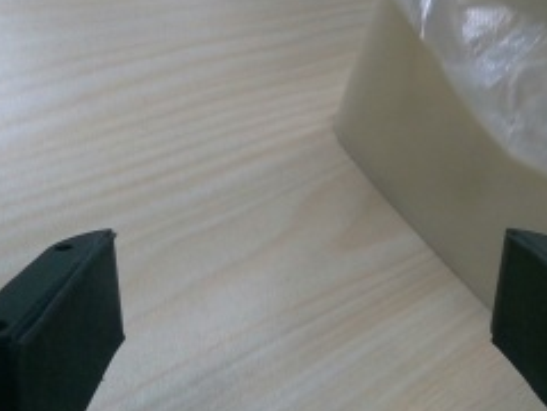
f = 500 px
Point (10, 409) and the bin near (472, 213) sit about 6.1 inches from each other.
The direct distance between point (42, 158) and point (399, 83) works out to 5.2 inches.
The vector from point (53, 122) to point (274, 115) has a length of 3.6 inches.
The camera's distance to the bin near (472, 213) comes out to 6.9 inches.
In camera coordinates, point (525, 245) has a depth of 3.4 inches.
From the viewpoint of this photo, point (10, 409) is 2.4 inches away.
The depth of point (274, 115) is 8.8 inches.
